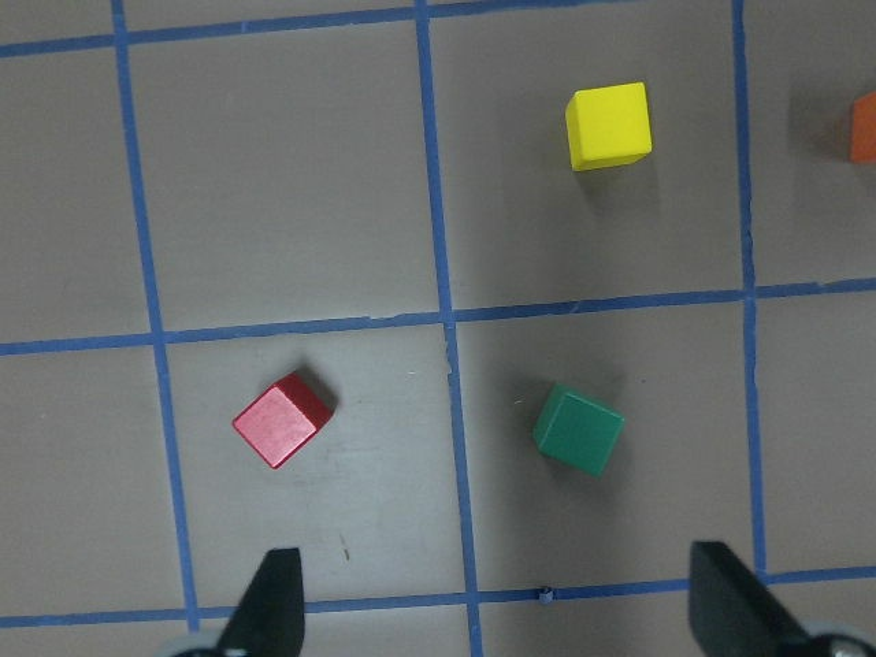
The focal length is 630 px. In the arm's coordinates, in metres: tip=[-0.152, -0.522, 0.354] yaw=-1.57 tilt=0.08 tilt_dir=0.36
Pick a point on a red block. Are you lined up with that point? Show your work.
Red block: at (288, 414)
Where the gripper would land: (473, 383)
Offset right in the picture ≈ -0.139 m
Offset up in the picture ≈ -0.014 m
Picture right, in the arm's axes = (cos(yaw), sin(yaw)) = (cos(-1.57), sin(-1.57)) = (0.001, -1.000)
Picture up, in the arm's axes = (-sin(yaw), cos(yaw)) = (1.000, 0.001)
Move = offset right * picture right + offset up * picture up = -0.139 * (0.001, -1.000) + (-0.014) * (1.000, 0.001) = (-0.014, 0.139) m
New position = tip + move = (-0.152, -0.522) + (-0.014, 0.139) = (-0.166, -0.383) m
Distance to move = sqrt((-0.014)^2 + 0.139^2) = 0.140 m
Lined up (within 0.02 m)? 0.140 >= 0.02, so no
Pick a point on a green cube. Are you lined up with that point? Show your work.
Green cube: at (576, 431)
Where the gripper would land: (473, 383)
Offset right in the picture ≈ 0.075 m
Offset up in the picture ≈ -0.031 m
Picture right, in the arm's axes = (cos(yaw), sin(yaw)) = (cos(-1.57), sin(-1.57)) = (0.001, -1.000)
Picture up, in the arm's axes = (-sin(yaw), cos(yaw)) = (1.000, 0.001)
Move = offset right * picture right + offset up * picture up = 0.075 * (0.001, -1.000) + (-0.031) * (1.000, 0.001) = (-0.031, -0.075) m
New position = tip + move = (-0.152, -0.522) + (-0.031, -0.075) = (-0.183, -0.597) m
Distance to move = sqrt((-0.031)^2 + (-0.075)^2) = 0.081 m
Lined up (within 0.02 m)? 0.081 >= 0.02, so no
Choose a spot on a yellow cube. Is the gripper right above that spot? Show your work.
Yellow cube: at (607, 117)
Where the gripper would land: (473, 383)
Offset right in the picture ≈ 0.097 m
Offset up in the picture ≈ 0.195 m
Picture right, in the arm's axes = (cos(yaw), sin(yaw)) = (cos(-1.57), sin(-1.57)) = (0.001, -1.000)
Picture up, in the arm's axes = (-sin(yaw), cos(yaw)) = (1.000, 0.001)
Move = offset right * picture right + offset up * picture up = 0.097 * (0.001, -1.000) + 0.195 * (1.000, 0.001) = (0.195, -0.097) m
New position = tip + move = (-0.152, -0.522) + (0.195, -0.097) = (0.043, -0.619) m
Distance to move = sqrt(0.195^2 + (-0.097)^2) = 0.218 m
Lined up (within 0.02 m)? 0.218 >= 0.02, so no
